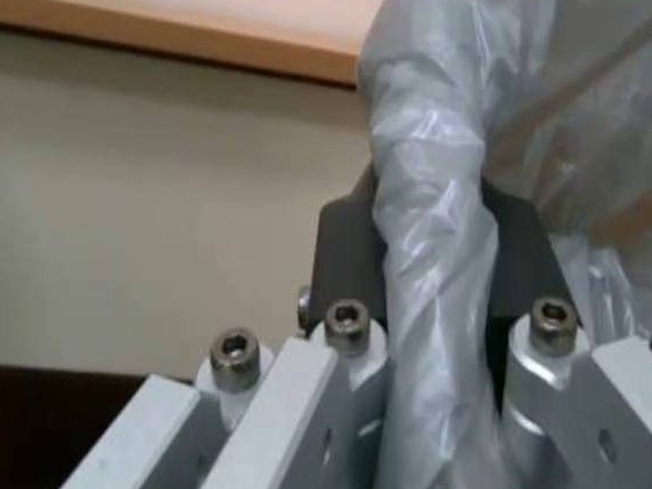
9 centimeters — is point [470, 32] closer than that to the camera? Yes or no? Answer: no
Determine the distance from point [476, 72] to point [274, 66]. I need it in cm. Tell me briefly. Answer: Best guess: 20 centimeters.
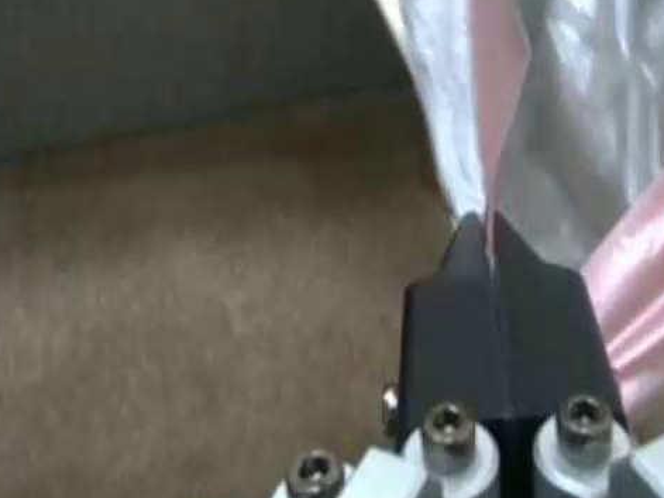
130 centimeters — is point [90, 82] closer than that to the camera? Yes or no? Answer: yes
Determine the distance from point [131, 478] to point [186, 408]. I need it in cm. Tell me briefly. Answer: Best guess: 6 centimeters.
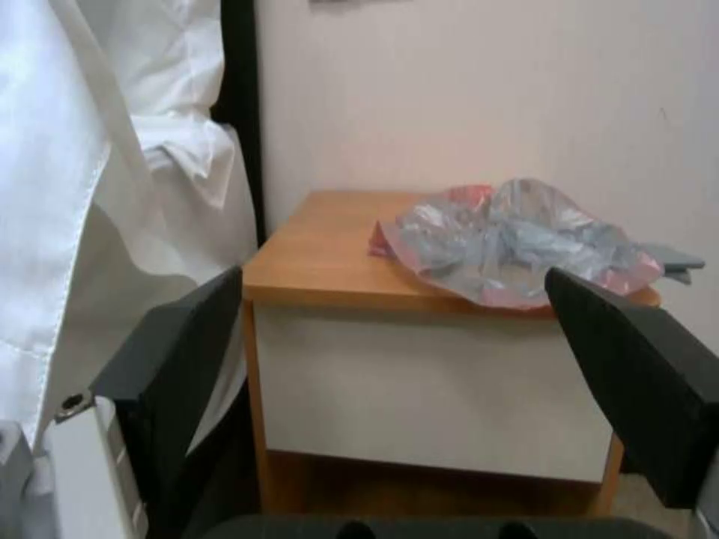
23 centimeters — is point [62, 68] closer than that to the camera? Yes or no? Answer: yes
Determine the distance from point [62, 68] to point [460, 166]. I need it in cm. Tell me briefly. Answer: Best guess: 59 centimeters.
